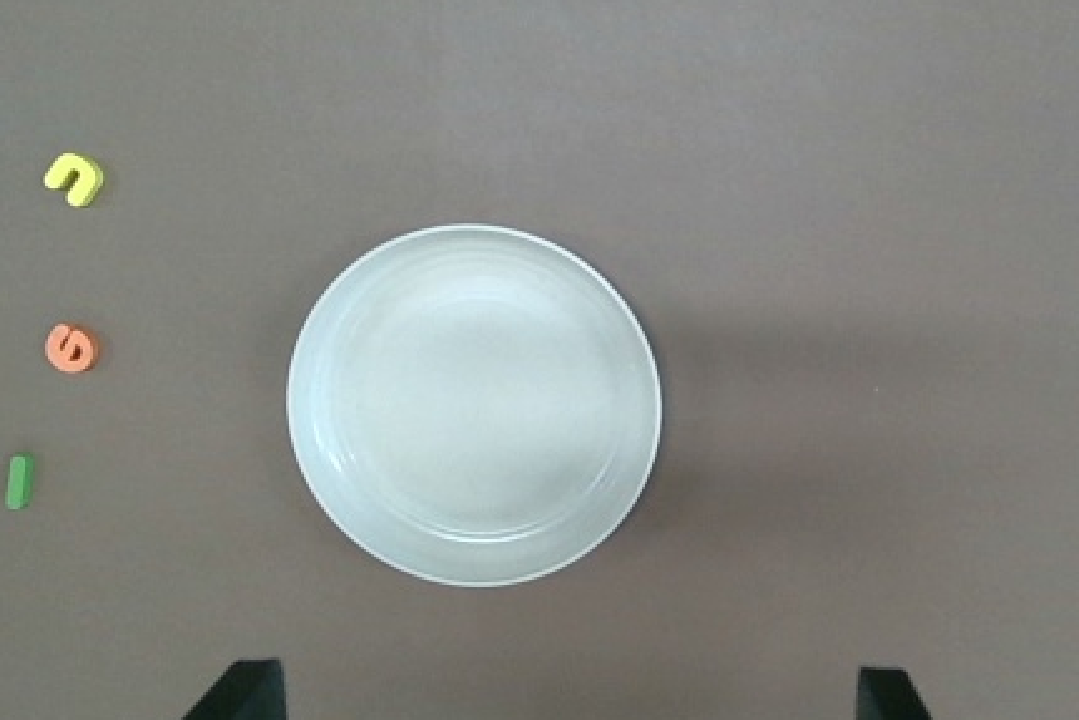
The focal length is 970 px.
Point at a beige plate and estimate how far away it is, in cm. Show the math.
Pixel: (475, 407)
Opposite edges: (287, 406), (661, 406)
Apparent span = 661 - 287 = 374 px
True span ≈ 19.8 cm
Distance = focal length * true span / apparent span = 970 * 19.8 / 374 = 51.4 cm
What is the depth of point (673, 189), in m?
0.52
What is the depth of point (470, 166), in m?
0.52
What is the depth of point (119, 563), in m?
0.56
